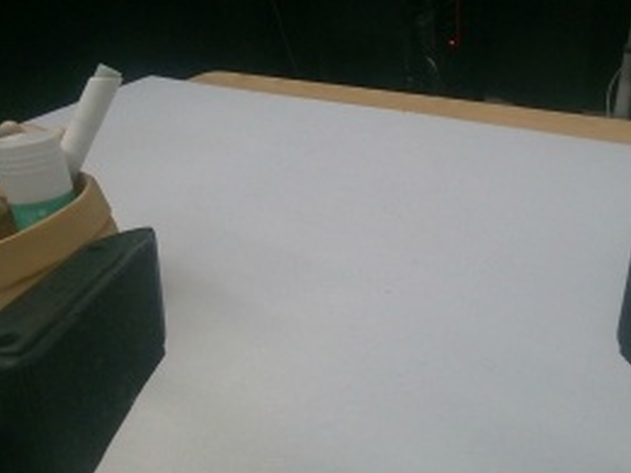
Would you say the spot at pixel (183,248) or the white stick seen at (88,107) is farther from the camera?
spot at pixel (183,248)
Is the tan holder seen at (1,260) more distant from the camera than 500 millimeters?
no
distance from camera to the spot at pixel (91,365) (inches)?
2.9
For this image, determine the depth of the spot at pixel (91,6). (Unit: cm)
126.8
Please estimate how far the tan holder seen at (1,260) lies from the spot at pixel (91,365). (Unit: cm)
16.5
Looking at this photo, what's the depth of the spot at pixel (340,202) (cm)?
35.9
